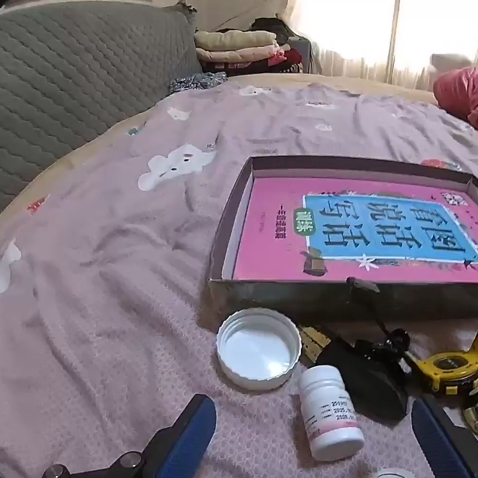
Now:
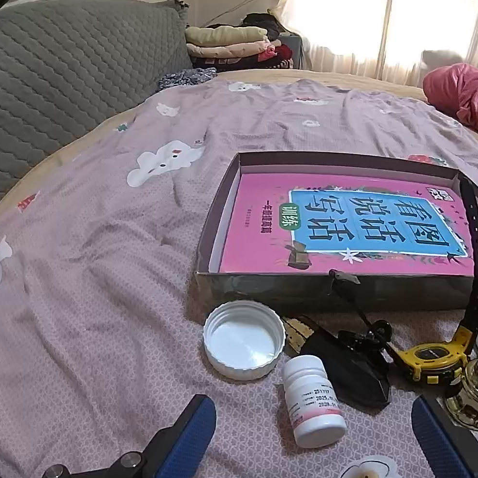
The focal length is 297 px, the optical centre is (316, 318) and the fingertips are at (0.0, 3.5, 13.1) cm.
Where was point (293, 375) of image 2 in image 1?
[310, 386]
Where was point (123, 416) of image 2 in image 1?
[134, 425]
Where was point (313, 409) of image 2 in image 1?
[331, 421]
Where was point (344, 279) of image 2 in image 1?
[362, 287]
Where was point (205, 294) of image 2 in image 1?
[219, 301]
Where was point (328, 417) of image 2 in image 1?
[346, 430]
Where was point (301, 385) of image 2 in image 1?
[318, 397]
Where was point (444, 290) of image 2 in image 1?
[462, 297]
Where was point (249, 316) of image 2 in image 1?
[264, 324]
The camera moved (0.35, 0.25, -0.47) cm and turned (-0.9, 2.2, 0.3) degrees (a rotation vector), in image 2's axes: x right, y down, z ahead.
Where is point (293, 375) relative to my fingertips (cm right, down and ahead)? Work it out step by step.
Match in image 1: (310, 386)
Lens distortion: small
Corrected for the turn = (310, 386) rotated by (0.9, -2.2, -0.3) degrees = (299, 381)
Parallax in x = 299 − 293 = 6 px, too small to triangulate
Depth ≈ 16.0 cm
Right of the camera = (x − centre x) × depth / focal length = (293 − 316) × 16.0 / 297 = -1.2 cm
Down from the camera = (y − centre y) × depth / focal length = (375 − 318) × 16.0 / 297 = 3.1 cm
Offset = (right, down, depth) − fingertips = (-1.2, 3.1, 16.0) − (0.0, 3.5, 13.1) = (-1.2, -0.4, 2.9) cm
Between the fingers? no
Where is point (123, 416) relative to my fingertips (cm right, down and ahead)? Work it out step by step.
Match in image 1: (134, 425)
Lens distortion: too large to triangulate
Depth ≈ 14.6 cm
Right of the camera ≈ -11.7 cm
Down from the camera ≈ 5.9 cm
Offset = (right, down, depth) − fingertips = (-11.7, 5.9, 14.6) − (0.0, 3.5, 13.1) = (-11.7, 2.4, 1.5) cm
Between the fingers? no
